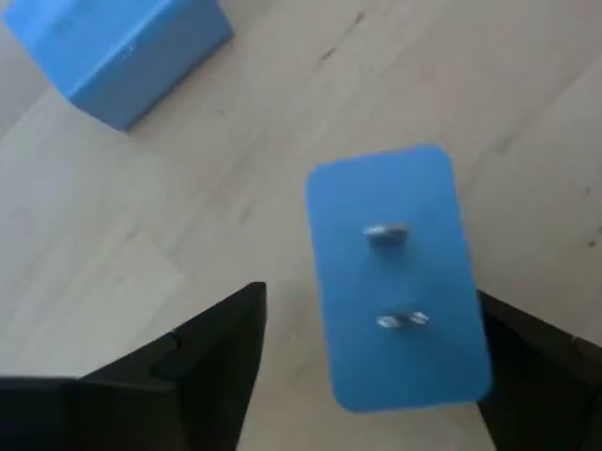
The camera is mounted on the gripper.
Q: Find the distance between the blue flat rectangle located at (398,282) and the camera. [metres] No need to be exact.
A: 0.07 m
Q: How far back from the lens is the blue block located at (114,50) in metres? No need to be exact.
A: 0.12 m
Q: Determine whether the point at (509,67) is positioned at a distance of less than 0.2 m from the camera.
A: yep
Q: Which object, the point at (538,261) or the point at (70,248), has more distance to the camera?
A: the point at (70,248)
